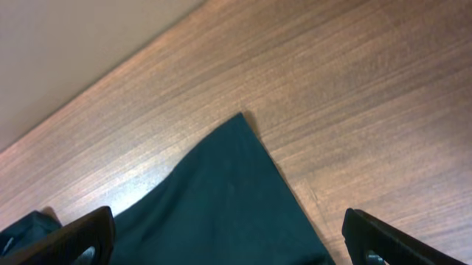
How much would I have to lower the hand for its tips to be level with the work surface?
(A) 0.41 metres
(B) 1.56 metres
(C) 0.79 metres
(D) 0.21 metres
D
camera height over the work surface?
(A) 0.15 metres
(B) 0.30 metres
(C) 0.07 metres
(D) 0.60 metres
B
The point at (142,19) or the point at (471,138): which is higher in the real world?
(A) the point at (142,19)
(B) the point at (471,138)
A
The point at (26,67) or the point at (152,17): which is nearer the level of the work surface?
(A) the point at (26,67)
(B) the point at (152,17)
B
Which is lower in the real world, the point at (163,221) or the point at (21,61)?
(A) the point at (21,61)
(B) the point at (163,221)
B
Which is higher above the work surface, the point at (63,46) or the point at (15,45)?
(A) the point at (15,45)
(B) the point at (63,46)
A
